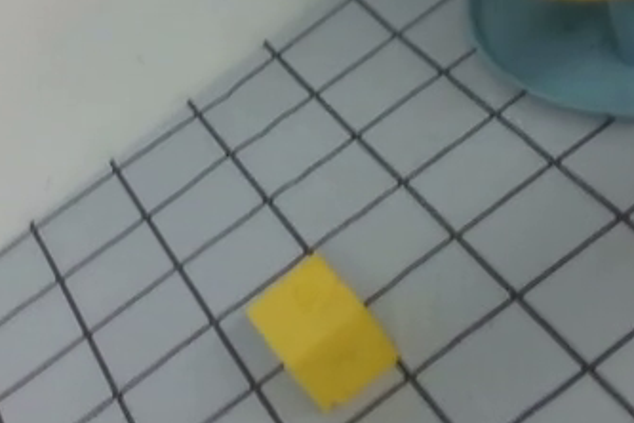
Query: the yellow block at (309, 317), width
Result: Around 3.3 centimeters
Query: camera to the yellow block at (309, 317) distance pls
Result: Around 39.9 centimeters
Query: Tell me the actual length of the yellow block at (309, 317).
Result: Around 4.7 centimeters
